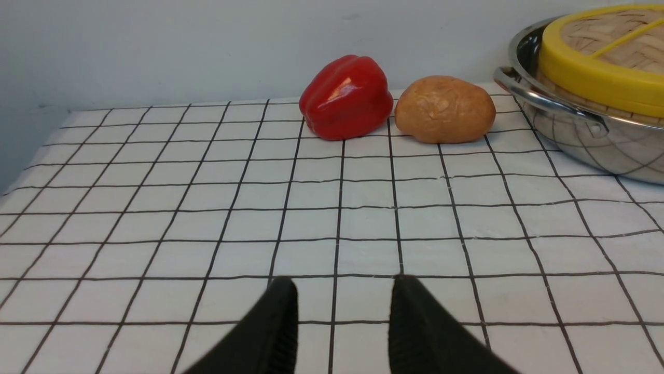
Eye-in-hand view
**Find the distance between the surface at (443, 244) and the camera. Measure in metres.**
0.345 metres

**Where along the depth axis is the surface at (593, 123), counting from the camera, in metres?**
0.357 metres

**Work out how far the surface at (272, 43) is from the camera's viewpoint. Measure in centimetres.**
52.5 centimetres

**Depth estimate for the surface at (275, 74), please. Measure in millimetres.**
547 millimetres

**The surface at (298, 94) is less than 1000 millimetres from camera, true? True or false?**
true

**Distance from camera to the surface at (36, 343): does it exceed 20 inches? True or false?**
false

